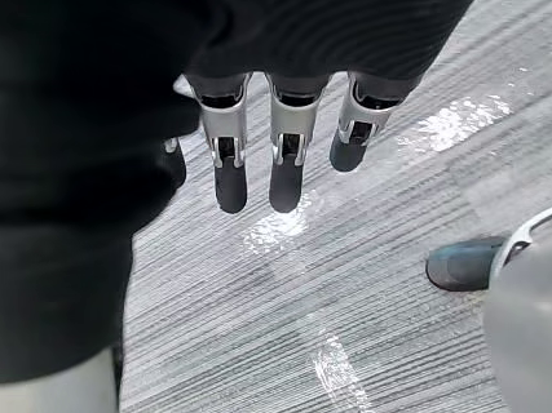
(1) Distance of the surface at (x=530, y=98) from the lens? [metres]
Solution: 0.497 m.
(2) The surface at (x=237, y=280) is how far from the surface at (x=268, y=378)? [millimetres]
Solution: About 158 mm apart.
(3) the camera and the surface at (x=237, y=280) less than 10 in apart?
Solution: no
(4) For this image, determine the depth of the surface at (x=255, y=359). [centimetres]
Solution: Estimated at 60.2 cm.
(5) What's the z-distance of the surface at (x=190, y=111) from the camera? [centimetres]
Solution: 5.9 cm from the camera.
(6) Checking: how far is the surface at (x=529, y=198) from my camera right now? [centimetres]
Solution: 48.2 cm or so.
